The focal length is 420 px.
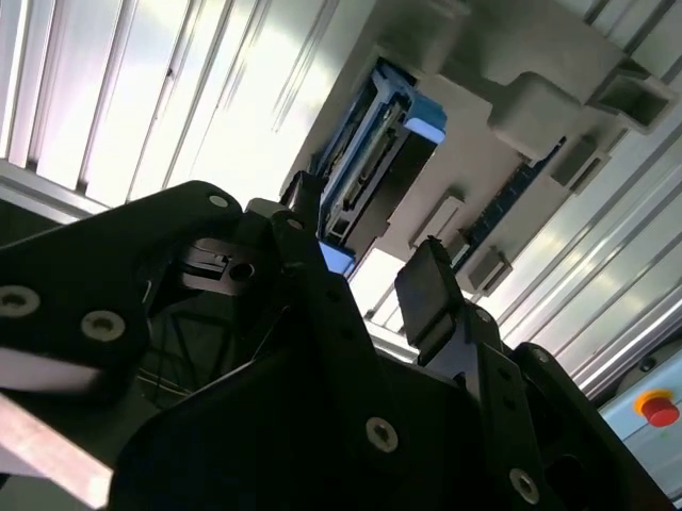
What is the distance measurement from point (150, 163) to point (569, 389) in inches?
13.13

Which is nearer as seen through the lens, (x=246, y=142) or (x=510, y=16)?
(x=510, y=16)

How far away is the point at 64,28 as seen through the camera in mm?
291

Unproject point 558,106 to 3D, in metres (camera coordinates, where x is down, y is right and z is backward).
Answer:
(-0.062, 0.092, -0.176)

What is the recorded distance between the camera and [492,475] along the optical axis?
0.07m

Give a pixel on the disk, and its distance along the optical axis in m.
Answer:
(373, 159), 0.182 m

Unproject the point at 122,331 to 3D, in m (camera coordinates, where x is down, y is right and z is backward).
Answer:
(0.012, -0.032, -0.062)

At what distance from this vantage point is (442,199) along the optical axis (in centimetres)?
34.2

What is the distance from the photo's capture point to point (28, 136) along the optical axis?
329mm

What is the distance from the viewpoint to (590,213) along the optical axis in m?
0.36

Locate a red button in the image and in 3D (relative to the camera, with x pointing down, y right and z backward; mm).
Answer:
(658, 406), at (150, 312, -409)

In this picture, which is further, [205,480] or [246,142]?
[246,142]

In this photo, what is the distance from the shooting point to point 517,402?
0.281 ft

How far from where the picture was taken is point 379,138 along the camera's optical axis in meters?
0.18

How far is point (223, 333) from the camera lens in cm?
143.7

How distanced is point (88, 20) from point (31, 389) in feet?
1.05

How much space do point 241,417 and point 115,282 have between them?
3.0cm

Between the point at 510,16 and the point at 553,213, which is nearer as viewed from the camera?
the point at 510,16

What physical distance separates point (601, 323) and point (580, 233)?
0.11 metres
